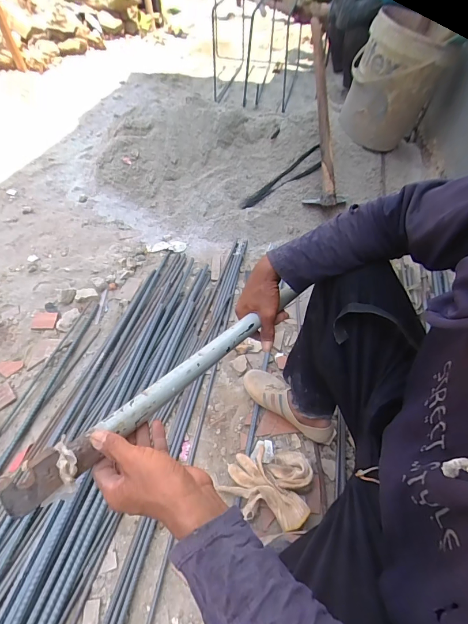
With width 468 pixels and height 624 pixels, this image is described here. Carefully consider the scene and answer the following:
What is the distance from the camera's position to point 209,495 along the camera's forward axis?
1.000 feet

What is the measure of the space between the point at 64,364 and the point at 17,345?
0.162 m

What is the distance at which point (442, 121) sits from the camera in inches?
57.62

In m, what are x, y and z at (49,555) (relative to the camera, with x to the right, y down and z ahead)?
(-0.346, 0.455, 0.624)

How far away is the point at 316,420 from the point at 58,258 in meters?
1.031

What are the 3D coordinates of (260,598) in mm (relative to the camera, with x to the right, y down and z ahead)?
(20, 216, 251)

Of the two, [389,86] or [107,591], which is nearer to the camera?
[107,591]

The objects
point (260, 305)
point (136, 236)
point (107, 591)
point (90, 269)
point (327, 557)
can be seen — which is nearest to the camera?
point (327, 557)

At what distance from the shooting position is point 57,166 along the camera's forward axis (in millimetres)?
1683

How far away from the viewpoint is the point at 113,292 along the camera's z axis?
1.130 meters

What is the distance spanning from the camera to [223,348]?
0.482 metres

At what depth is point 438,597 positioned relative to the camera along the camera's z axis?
0.237m

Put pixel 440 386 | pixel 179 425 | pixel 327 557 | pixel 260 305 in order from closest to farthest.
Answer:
1. pixel 440 386
2. pixel 327 557
3. pixel 260 305
4. pixel 179 425

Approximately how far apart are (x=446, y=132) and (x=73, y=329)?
162.4cm

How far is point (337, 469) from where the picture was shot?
75.1cm

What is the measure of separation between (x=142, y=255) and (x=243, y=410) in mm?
720

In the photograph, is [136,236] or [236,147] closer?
[136,236]

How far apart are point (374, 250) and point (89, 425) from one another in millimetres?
722

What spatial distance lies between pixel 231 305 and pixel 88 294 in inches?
18.65

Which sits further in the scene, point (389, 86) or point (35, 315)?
point (389, 86)

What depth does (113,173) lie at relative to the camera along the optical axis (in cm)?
142.2

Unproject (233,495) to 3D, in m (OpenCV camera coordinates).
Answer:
(-0.002, 0.388, 0.704)

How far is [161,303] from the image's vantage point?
1050mm
